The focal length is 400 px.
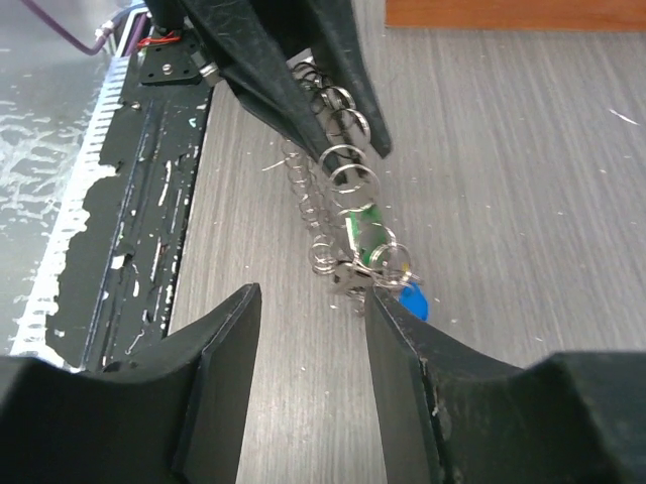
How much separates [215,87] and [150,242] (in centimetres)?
18.3

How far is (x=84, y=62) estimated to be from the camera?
1.503 feet

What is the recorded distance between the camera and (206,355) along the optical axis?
8.2cm

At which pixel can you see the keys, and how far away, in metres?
(364, 227), 0.182 metres

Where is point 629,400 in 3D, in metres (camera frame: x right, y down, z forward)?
(0.026, 0.013, 0.032)

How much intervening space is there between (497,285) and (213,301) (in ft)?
0.700

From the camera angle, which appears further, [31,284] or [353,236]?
[31,284]

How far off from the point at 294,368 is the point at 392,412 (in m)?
0.193

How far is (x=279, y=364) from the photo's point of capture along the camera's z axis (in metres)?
0.283

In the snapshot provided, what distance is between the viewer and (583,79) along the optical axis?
355mm

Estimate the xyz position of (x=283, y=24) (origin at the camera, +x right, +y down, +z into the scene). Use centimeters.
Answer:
(-1.7, -10.8, 19.1)

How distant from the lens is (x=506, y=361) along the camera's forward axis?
10.37 inches

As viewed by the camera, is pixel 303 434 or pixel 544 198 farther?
pixel 544 198

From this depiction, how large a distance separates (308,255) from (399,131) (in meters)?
0.143

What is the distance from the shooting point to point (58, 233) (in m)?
0.356

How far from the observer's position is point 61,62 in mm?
464

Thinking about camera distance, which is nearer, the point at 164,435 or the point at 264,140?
the point at 164,435

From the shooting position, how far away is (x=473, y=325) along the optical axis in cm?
27.6
